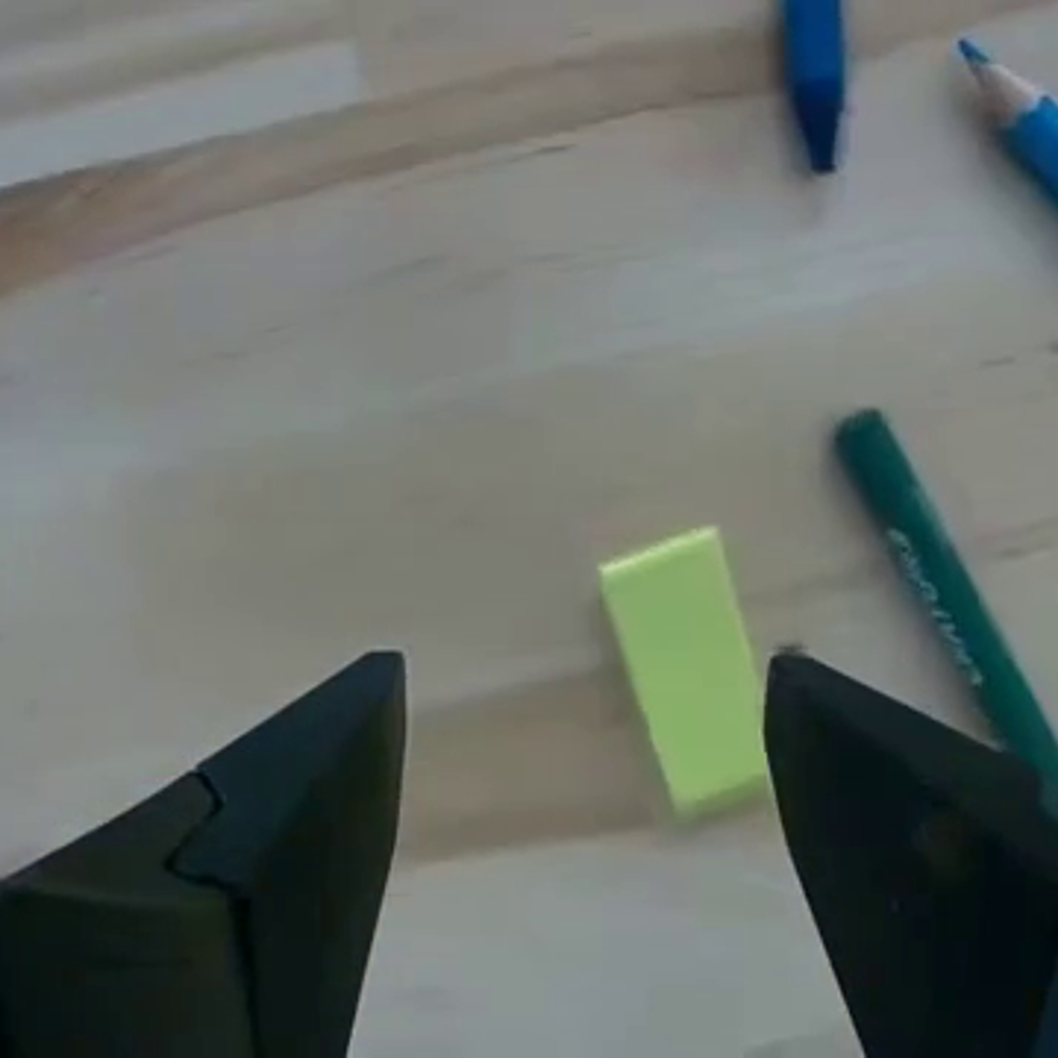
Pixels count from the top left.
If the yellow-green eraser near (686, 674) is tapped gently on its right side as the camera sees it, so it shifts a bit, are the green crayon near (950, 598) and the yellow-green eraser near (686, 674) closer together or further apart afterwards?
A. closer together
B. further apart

B.

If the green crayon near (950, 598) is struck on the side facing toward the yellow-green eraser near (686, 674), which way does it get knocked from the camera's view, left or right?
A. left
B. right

B.

